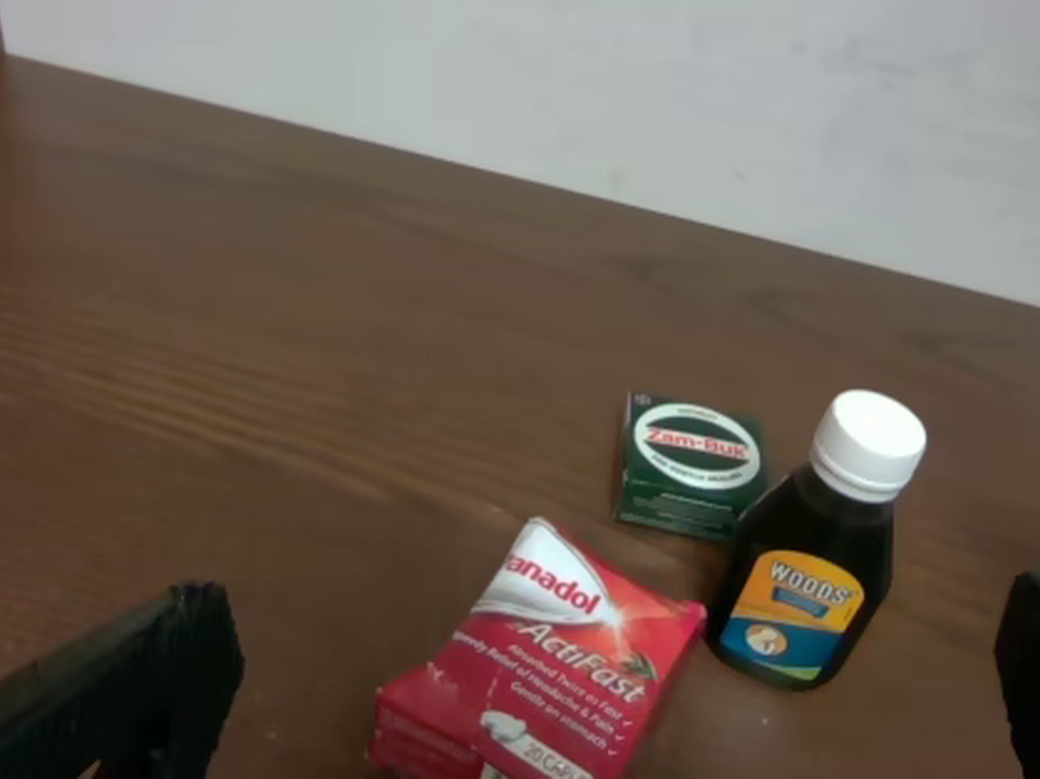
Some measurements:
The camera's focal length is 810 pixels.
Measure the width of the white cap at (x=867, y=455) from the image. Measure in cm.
2.8 cm
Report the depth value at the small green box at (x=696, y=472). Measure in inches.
I'd say 13.2 in.
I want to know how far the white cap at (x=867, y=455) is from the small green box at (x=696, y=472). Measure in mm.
My estimate is 113 mm.
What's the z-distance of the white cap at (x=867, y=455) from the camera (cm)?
I'd say 23.0 cm.
